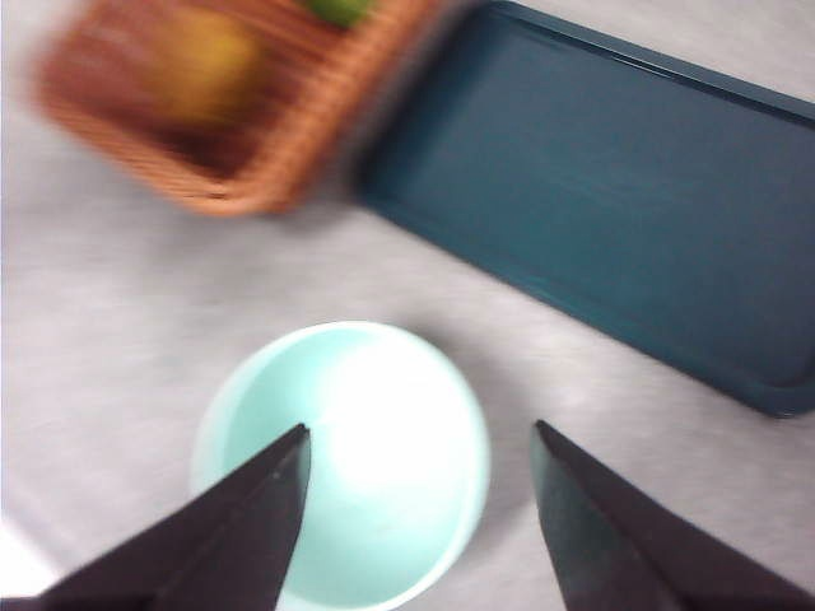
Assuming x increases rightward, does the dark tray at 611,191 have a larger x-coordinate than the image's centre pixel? yes
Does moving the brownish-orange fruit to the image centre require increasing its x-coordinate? yes
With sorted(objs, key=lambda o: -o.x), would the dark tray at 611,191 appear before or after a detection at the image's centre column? before
